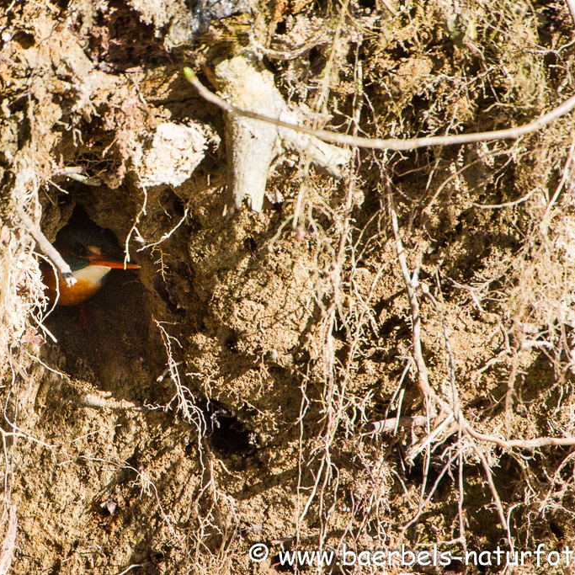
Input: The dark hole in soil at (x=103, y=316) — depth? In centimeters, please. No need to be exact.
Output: 50 centimeters.
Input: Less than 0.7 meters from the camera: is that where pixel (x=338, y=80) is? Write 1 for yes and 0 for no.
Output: 1
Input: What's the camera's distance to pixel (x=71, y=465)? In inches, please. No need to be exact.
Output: 19 inches.
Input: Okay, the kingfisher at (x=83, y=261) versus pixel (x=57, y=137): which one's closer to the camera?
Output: Pixel (x=57, y=137).
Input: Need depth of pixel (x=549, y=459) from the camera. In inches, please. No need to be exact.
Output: 18 inches.
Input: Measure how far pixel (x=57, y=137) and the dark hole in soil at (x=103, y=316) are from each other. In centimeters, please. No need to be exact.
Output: 16 centimeters.
